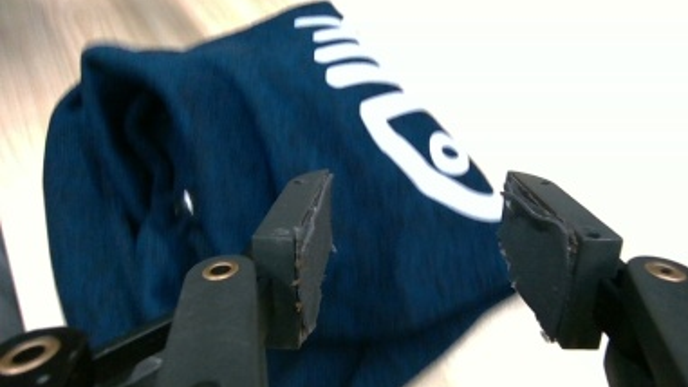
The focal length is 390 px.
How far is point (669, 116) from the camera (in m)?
0.258
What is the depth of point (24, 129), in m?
0.217
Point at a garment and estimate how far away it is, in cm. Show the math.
Location: (186, 129)
Edges: (53, 257), (479, 170)
Span in the image = √((479 − 53)² + (257 − 170)²) = 435 px
Real span ≈ 19.2 cm
Distance from the camera = focal length × real span ÷ span in the image = 390 × 19.2 ÷ 435 = 17.2 cm
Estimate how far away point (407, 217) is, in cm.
16.8
